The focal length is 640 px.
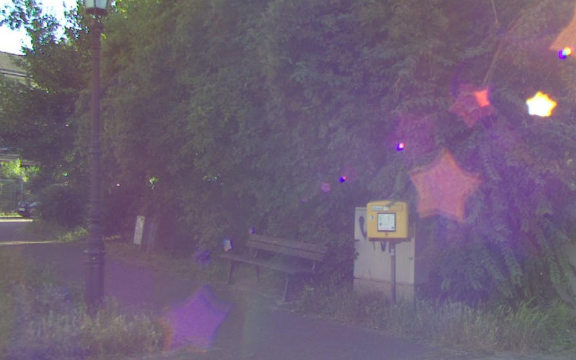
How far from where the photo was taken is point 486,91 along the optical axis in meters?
7.33

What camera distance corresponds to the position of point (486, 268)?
22.9ft

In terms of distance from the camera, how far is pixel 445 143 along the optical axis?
682 cm

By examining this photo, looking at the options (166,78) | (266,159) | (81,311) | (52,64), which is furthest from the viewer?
(52,64)

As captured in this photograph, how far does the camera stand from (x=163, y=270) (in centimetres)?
1180

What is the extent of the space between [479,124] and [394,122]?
1.09 metres

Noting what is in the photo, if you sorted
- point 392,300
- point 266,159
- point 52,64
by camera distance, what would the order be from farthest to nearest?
point 52,64, point 266,159, point 392,300

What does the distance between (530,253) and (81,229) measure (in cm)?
1264

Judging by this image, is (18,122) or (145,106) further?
(18,122)

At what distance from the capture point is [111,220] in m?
15.5

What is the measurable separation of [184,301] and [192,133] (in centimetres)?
291

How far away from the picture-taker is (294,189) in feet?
32.4

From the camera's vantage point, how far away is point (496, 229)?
22.5 feet

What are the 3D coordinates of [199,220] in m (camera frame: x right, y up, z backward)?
(-1.80, -0.80, -13.02)

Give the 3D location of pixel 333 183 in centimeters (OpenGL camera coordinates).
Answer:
(67, -5, -969)

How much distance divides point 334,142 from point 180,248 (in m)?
6.58

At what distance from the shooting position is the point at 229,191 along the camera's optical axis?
12150 mm

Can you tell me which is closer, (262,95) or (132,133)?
(262,95)

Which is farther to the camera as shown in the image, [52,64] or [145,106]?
[52,64]

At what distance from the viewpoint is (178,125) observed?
11677 millimetres

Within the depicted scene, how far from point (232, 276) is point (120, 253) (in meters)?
3.51

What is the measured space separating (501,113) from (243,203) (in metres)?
6.05

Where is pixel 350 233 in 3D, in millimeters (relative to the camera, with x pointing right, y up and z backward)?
(943, -791, -9764)
